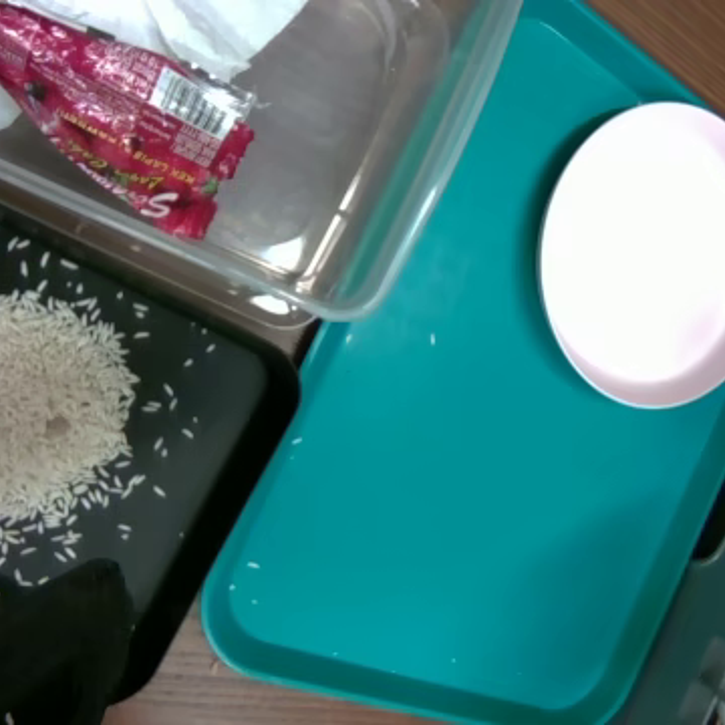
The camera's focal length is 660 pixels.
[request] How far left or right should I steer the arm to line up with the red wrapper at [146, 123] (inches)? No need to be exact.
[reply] left by 5 in
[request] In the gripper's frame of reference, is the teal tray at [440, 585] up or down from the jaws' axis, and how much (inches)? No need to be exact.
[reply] down by 9 in
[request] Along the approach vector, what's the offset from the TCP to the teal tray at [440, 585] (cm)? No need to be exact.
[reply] 23 cm
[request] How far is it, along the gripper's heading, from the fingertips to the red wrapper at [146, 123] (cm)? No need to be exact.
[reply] 22 cm
